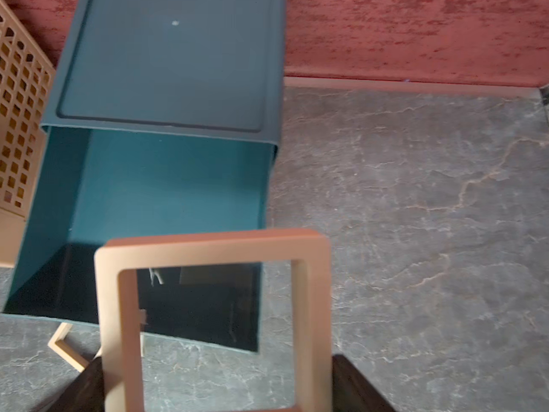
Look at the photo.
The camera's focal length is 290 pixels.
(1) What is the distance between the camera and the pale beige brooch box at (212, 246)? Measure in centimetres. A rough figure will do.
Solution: About 8 centimetres.
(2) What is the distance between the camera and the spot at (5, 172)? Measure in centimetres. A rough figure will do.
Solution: About 32 centimetres.
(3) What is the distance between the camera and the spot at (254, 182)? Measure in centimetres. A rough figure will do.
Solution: About 27 centimetres.
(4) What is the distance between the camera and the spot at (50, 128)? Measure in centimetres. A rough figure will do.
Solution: About 20 centimetres.
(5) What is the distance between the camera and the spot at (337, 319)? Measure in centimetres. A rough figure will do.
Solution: About 41 centimetres.
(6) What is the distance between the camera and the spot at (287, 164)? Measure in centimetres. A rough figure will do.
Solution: About 46 centimetres.
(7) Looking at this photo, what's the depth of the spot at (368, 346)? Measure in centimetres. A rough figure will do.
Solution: About 40 centimetres.
